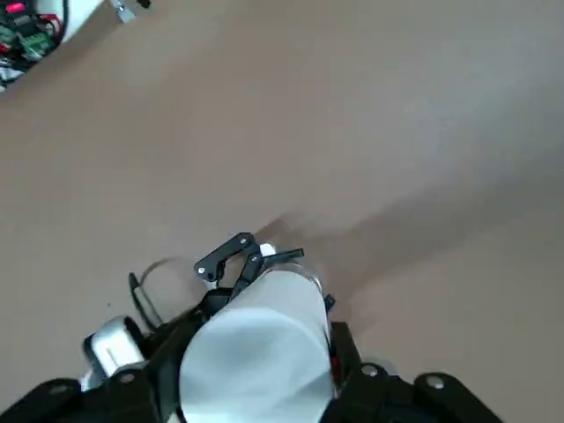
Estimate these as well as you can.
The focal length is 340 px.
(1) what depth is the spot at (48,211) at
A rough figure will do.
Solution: Maybe 40 centimeters.
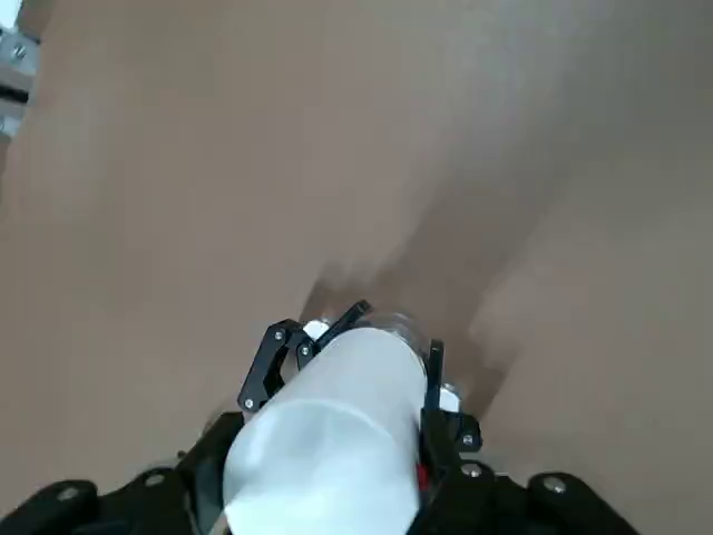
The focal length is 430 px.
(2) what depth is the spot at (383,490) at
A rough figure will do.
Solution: Maybe 11 centimeters.
